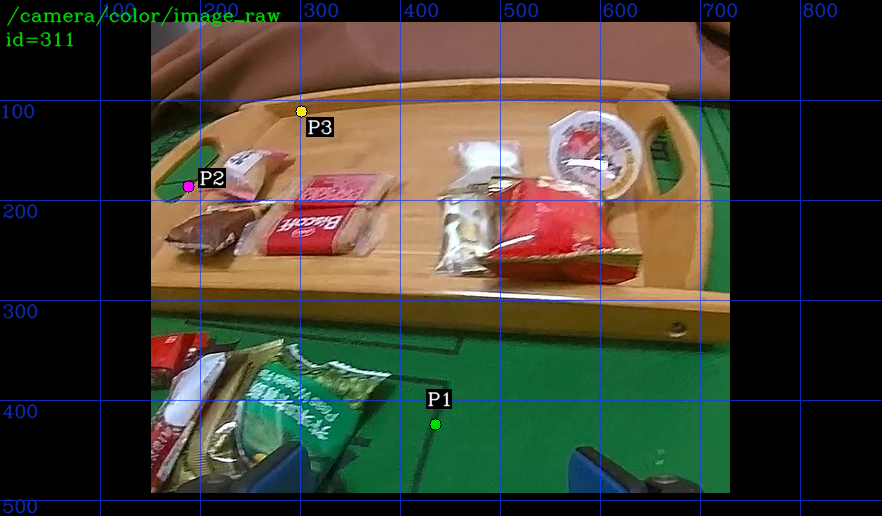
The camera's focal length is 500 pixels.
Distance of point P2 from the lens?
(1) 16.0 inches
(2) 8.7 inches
(1) 16.0 inches
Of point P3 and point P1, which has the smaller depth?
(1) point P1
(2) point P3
(1) point P1
